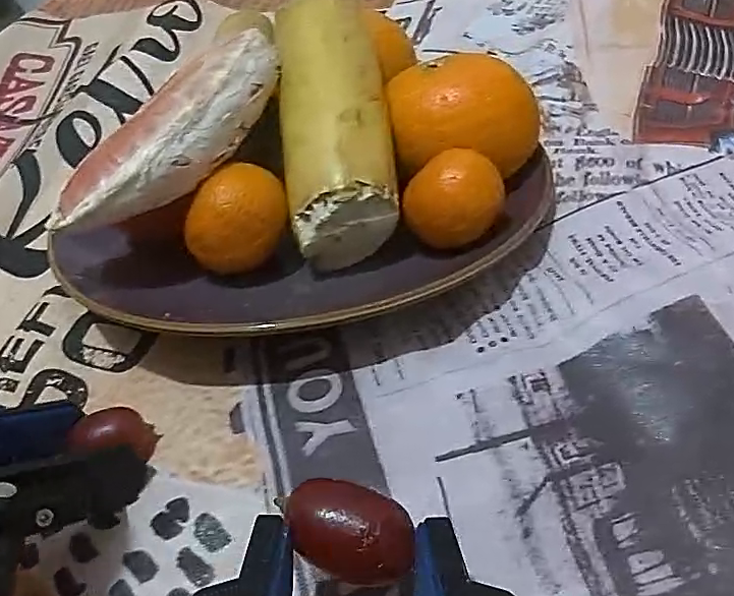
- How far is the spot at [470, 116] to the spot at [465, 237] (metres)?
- 0.047 metres
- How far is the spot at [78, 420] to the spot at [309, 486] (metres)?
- 0.095 metres
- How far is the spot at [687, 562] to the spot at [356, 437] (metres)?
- 0.093 metres
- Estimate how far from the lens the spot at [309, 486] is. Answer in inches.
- 4.8 inches
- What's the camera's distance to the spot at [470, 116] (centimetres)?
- 21.0 centimetres
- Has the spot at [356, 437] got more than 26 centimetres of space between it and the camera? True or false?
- false
